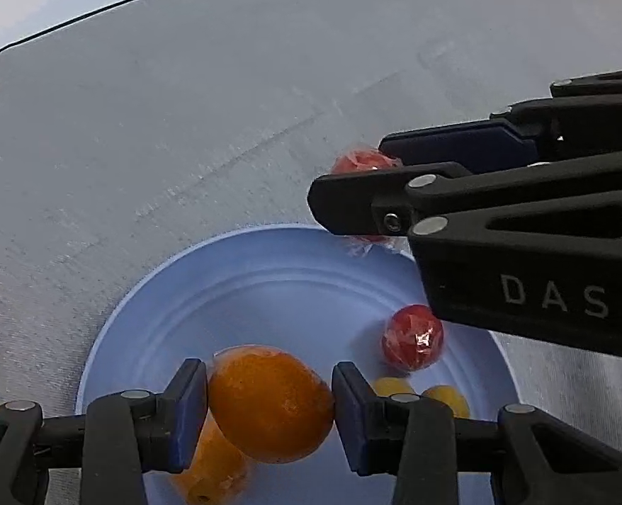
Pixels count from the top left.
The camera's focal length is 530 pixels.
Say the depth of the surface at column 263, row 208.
305mm

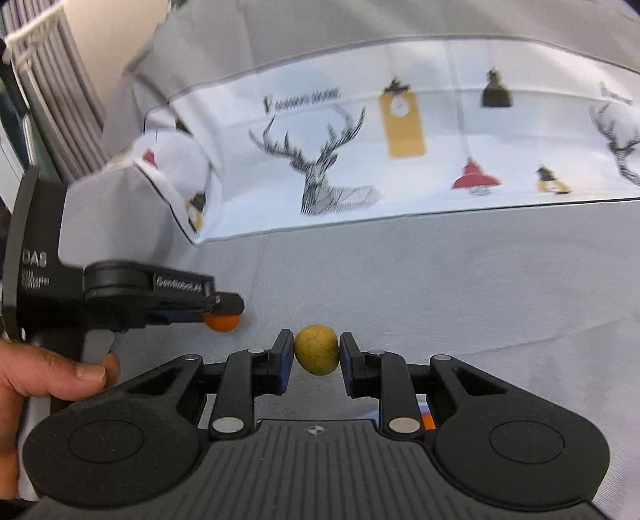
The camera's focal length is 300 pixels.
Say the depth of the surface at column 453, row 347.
253mm

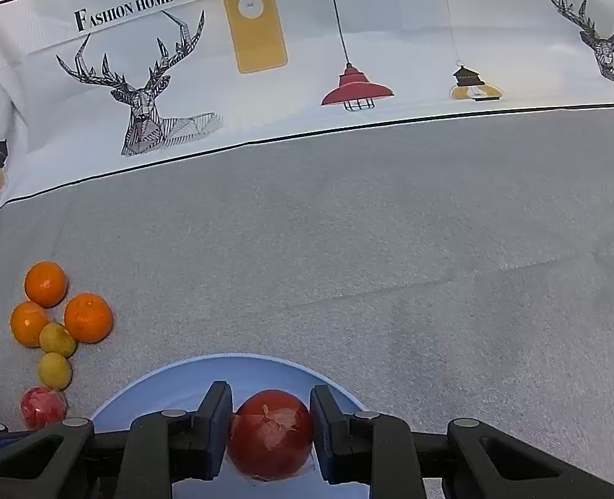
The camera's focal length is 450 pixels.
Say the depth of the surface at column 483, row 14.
474mm

